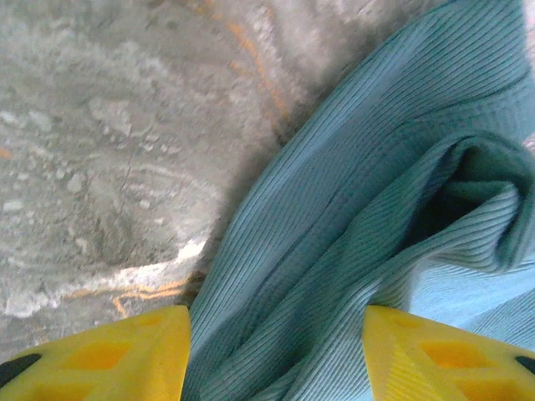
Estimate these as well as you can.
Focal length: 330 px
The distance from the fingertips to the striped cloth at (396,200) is 5.2cm.
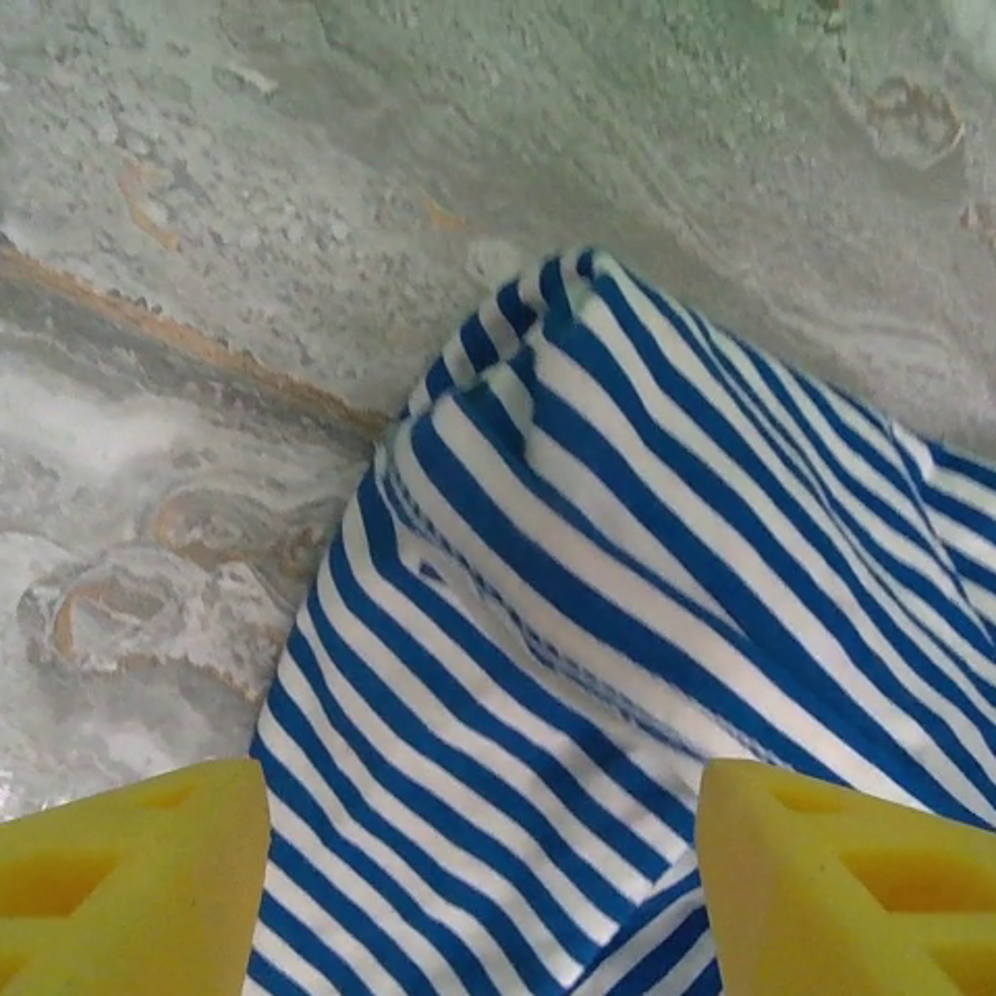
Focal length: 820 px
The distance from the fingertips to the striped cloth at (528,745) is 5.9cm.
